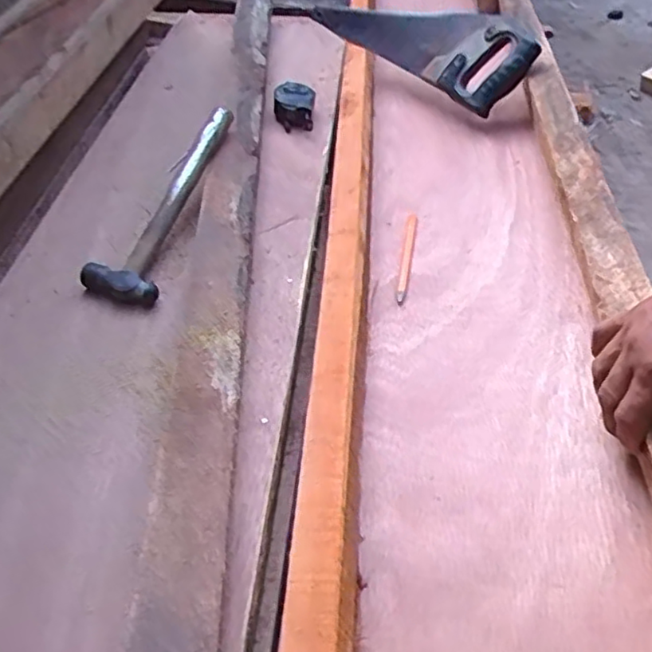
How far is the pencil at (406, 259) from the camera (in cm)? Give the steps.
Opposite edges: (413, 213), (399, 306)
Actual size across the line of sight ≈ 10.9 cm
Apparent size = √((413 − 399)² + (306 − 213)²) = 94 px
Focal length ≈ 630 px
Depth = focal length × actual size / apparent size = 630 × 10.9 / 94 = 73.1 cm
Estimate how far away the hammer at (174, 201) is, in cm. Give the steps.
Opposite edges: (220, 107), (134, 306)
Actual size across the line of sight ≈ 24.3 cm
Apparent size = √((220 − 134)² + (306 − 107)²) = 217 px
Depth = focal length × actual size / apparent size = 630 × 24.3 / 217 = 70.5 cm
